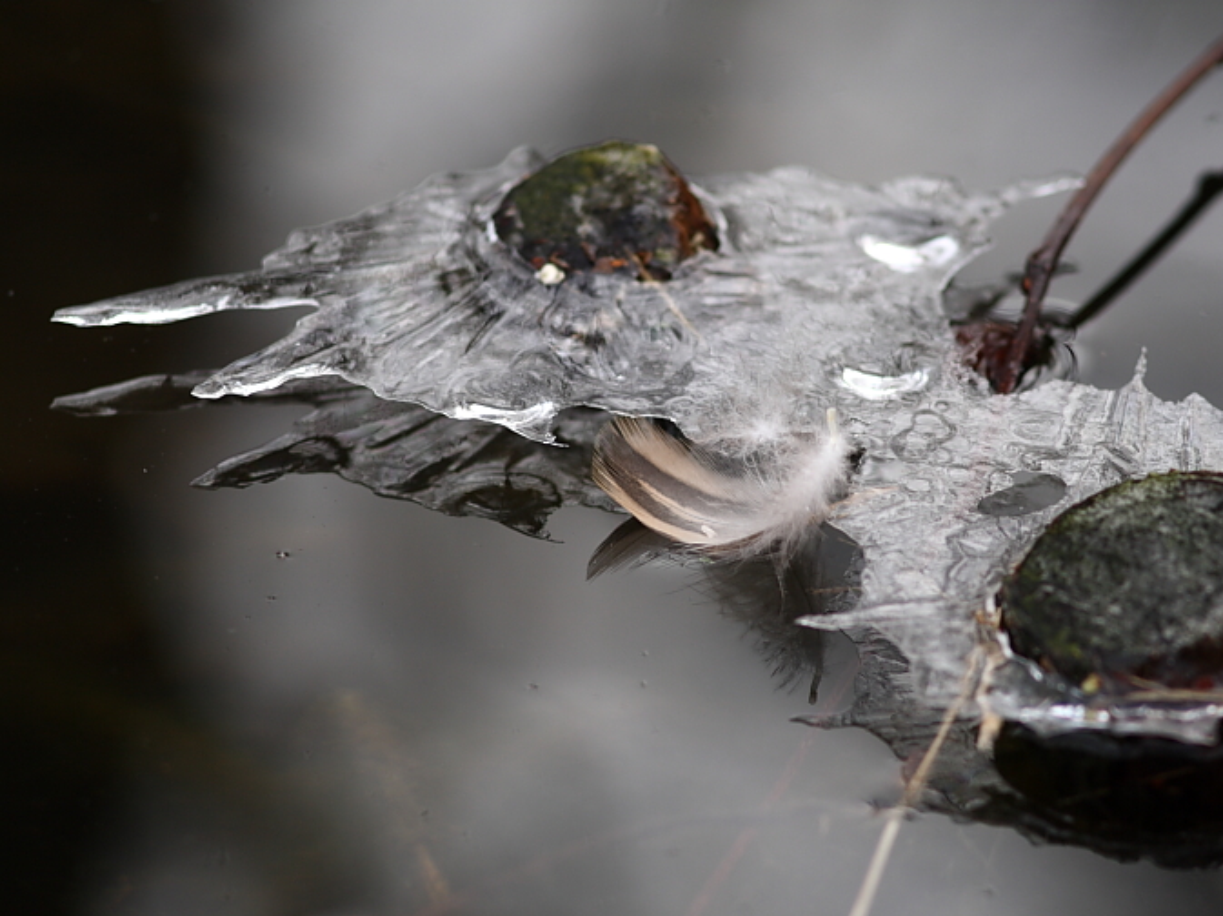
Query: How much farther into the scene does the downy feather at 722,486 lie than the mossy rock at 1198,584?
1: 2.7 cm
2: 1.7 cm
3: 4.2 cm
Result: 3
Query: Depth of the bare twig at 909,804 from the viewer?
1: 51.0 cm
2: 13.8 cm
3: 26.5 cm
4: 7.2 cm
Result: 3
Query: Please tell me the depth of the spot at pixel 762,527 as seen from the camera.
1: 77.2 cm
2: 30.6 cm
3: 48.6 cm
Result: 2
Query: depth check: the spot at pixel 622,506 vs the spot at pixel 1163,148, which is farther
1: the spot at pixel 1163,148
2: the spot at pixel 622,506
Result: 1
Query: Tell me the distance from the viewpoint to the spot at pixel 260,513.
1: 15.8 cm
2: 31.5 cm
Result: 2
